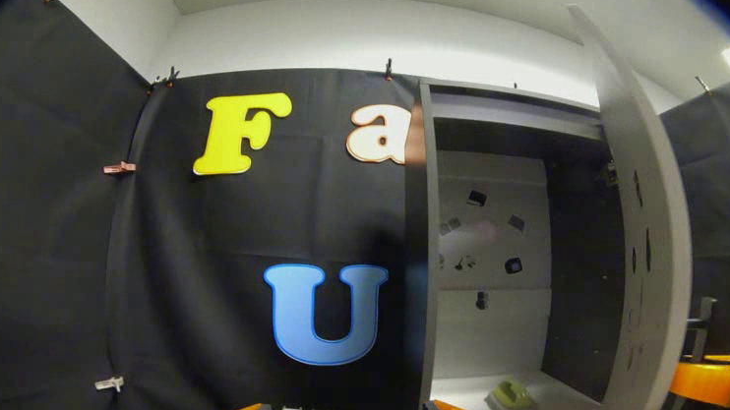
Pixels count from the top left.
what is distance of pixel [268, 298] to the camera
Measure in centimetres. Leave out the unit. 78.7
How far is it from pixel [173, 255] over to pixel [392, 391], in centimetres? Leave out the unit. 76.3
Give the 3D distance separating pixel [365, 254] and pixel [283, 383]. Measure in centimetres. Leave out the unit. 48.1
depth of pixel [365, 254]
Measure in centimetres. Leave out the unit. 85.4
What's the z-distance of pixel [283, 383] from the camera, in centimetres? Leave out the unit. 71.6
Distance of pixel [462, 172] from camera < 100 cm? yes
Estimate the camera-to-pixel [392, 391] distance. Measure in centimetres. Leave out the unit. 73.8
